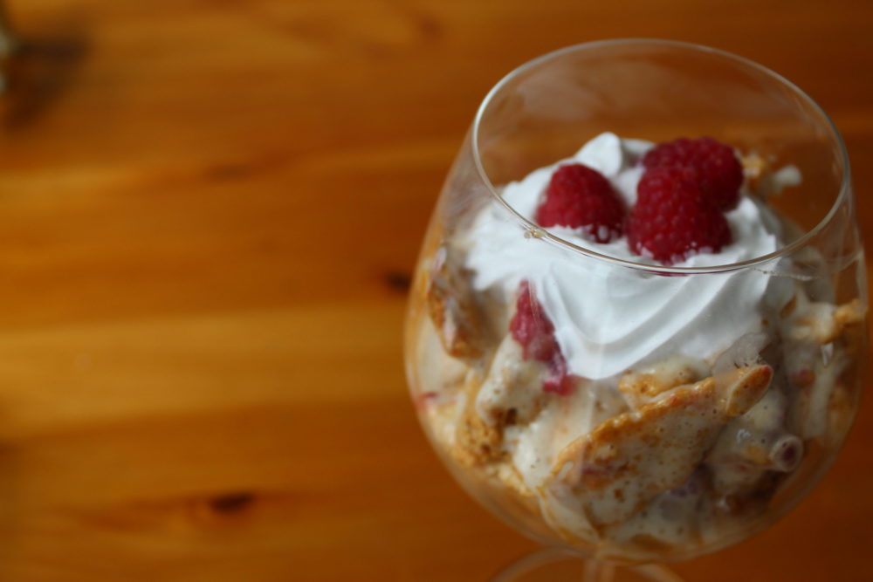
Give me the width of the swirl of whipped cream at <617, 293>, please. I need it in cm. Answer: 5.3 cm.
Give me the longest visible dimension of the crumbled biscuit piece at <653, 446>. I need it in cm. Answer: 4.3 cm.
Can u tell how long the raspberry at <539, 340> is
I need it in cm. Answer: 2.1 cm.
